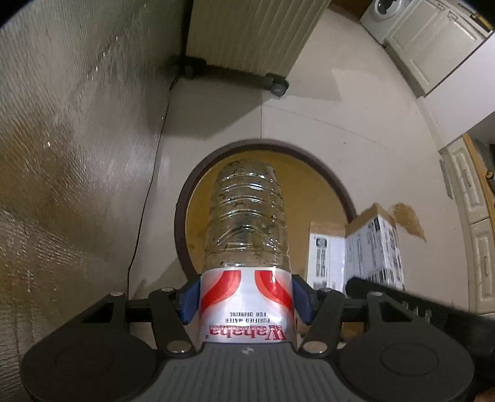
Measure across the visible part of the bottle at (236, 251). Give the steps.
Actual span ≈ 5.0 cm
Opposite edges: (205, 251), (288, 251)
Span in pixels = 288 − 205 = 83 px
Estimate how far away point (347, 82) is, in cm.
88.8
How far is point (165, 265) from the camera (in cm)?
47.0
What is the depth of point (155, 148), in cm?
49.4
